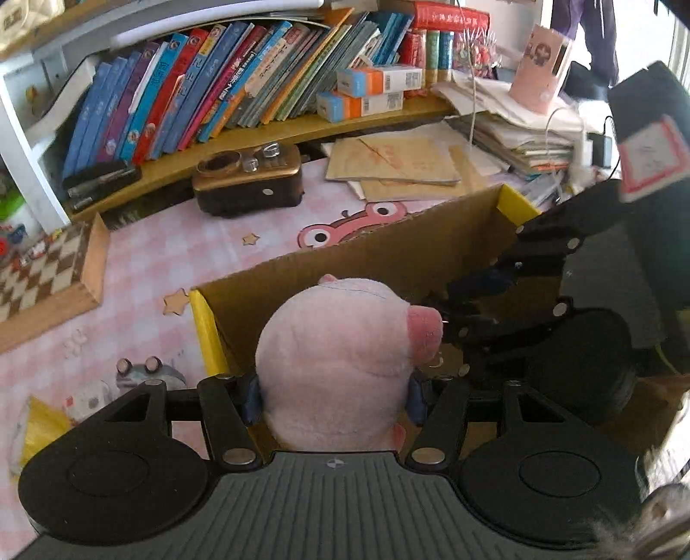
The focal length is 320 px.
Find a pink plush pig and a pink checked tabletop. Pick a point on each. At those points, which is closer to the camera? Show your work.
Pink plush pig: pixel (341, 358), depth ≈ 10.3 cm
Pink checked tabletop: pixel (142, 266), depth ≈ 34.0 cm
Depths: 10.3 < 34.0
Closer to the camera: pink plush pig
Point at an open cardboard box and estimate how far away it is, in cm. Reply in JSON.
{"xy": [388, 255], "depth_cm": 21.2}
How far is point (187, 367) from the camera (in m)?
0.259
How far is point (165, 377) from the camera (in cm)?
21.5
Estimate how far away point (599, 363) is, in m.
0.082
